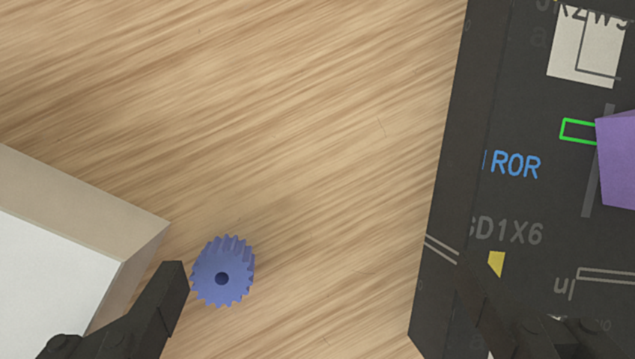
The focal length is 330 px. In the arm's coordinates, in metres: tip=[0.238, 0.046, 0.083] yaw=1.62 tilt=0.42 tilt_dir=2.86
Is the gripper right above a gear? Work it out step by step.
Gear: pixel (228, 263)
Spot straight below the gripper: (307, 239)
Error right in the image ≈ -0.035 m
Error up in the image ≈ 0.000 m
Image right, in the arm's axes = (cos(yaw), sin(yaw)) = (cos(1.62), sin(1.62)) = (-0.049, 0.999)
Image up, in the arm's axes = (-sin(yaw), cos(yaw)) = (-0.999, -0.049)
Move = error right × image right + error up × image up = -0.035 × (-0.049, 0.999) + 0.000 × (-0.999, -0.049) = (0.002, -0.035) m
Goal = tip + move = (0.238, 0.046) + (0.002, -0.035) = (0.240, 0.011) m
Distance to move = √(0.002² + (-0.035)²) = 0.035 m
Lined up (within 0.02 m)? 0.035 ≥ 0.02, so no
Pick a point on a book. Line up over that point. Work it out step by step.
Book: pixel (531, 171)
Spot straight below the gripper: (307, 239)
Error right in the image ≈ 0.089 m
Error up in the image ≈ 0.032 m
Image right, in the arm's axes = (cos(yaw), sin(yaw)) = (cos(1.62), sin(1.62)) = (-0.049, 0.999)
Image up, in the arm's axes = (-sin(yaw), cos(yaw)) = (-0.999, -0.049)
Move = error right × image right + error up × image up = 0.089 × (-0.049, 0.999) + 0.032 × (-0.999, -0.049) = (-0.036, 0.087) m
Goal = tip + move = (0.238, 0.046) + (-0.036, 0.087) = (0.202, 0.133) m
Distance to move = √((-0.036)² + 0.087²) = 0.094 m
Lined up before the move (within 0.02 m)? 0.094 ≥ 0.02, so no
